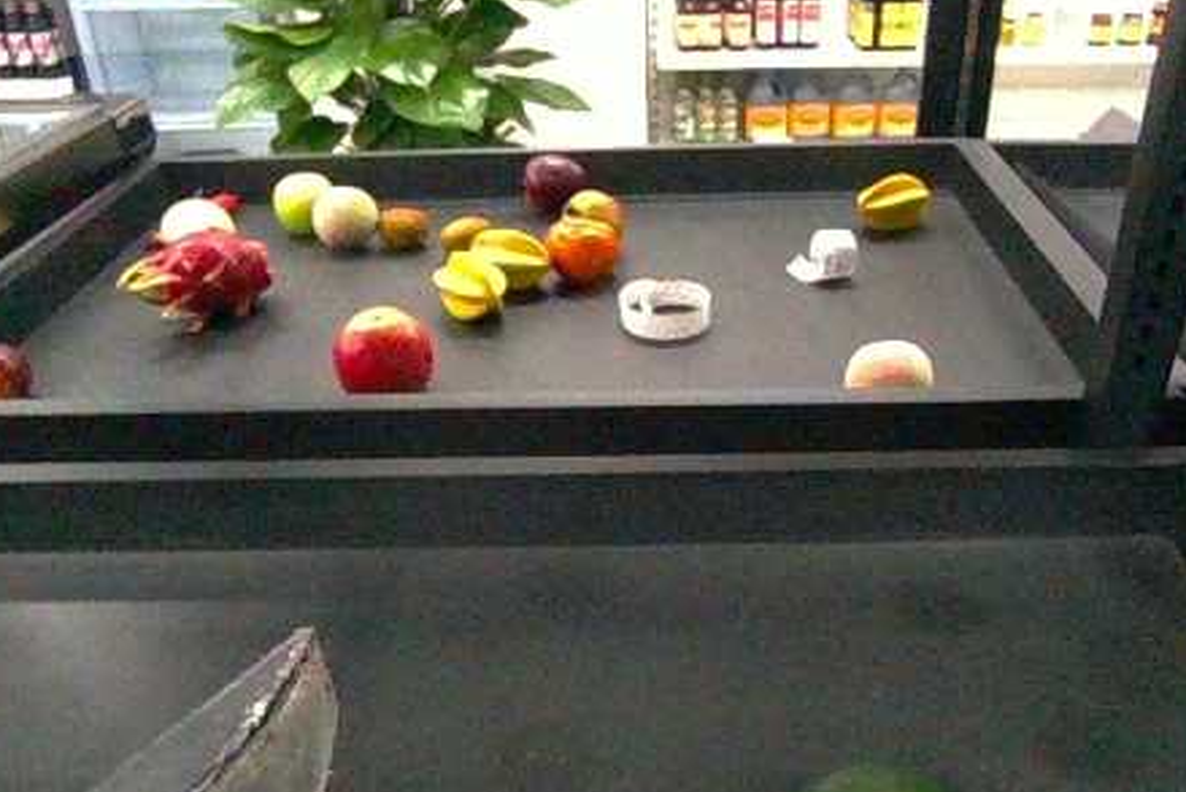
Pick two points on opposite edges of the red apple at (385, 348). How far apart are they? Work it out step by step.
True span: about 9.4 cm
Endpoints: (333, 351), (430, 347)
Span in the image = sqrt((430 - 333)^2 + (351 - 347)^2) = 97 px
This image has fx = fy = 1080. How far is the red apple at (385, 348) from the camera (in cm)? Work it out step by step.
Depth = focal length * true span / span in the image = 1080 * 9.4 / 97 = 104.7 cm
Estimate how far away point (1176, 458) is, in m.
0.834
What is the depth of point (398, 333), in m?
1.056
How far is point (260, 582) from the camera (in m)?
0.817
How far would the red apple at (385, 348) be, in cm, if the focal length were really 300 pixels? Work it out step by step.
Depth = focal length * true span / span in the image = 300 * 9.4 / 97 = 29.1 cm
